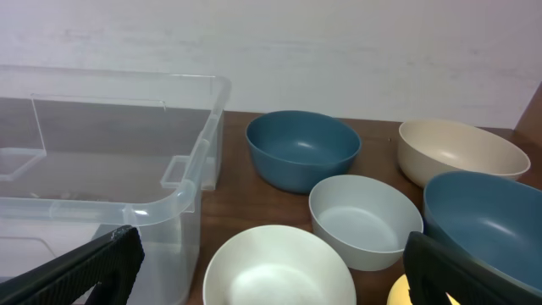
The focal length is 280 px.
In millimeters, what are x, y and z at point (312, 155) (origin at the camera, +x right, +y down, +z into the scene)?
(74, 7, 462)

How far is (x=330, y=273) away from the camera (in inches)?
9.59

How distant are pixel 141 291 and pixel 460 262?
0.233 m

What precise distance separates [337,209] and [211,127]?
187 mm

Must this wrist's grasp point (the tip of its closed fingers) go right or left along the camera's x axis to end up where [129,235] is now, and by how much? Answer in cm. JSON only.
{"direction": "left", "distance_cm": 4.7}

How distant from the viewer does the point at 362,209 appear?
0.344 m

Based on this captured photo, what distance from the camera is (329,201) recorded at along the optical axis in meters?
0.342

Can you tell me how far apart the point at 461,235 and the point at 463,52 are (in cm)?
38.5

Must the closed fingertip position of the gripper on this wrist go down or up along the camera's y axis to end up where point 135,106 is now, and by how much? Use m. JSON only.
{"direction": "up", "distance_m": 0.098}

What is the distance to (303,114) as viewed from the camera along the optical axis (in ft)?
1.520

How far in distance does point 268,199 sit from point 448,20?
18.36 inches

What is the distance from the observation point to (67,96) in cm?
37.7

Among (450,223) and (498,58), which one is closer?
(450,223)

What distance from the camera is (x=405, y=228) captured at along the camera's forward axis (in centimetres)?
30.2

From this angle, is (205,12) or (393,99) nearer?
(205,12)

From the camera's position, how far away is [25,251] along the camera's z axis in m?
0.199

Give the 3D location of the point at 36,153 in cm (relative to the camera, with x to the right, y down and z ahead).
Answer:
(-36.7, 0.4, 43.1)

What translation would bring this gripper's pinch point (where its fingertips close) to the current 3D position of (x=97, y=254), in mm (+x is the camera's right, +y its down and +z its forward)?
(-48, -6, -17)

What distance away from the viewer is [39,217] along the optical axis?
168 millimetres

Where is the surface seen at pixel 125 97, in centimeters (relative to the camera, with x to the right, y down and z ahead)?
(-19.6, -7.3, 37.5)

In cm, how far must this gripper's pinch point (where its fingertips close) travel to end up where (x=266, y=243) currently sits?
17.3

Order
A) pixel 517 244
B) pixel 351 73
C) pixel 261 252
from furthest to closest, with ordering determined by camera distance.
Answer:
pixel 351 73
pixel 517 244
pixel 261 252

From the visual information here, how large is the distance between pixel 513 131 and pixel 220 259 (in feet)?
2.231

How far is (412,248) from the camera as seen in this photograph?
0.088 meters

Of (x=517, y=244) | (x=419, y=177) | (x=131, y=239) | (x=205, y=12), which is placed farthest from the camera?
(x=205, y=12)

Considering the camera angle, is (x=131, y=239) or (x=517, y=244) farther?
(x=517, y=244)

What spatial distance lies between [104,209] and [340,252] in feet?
0.702
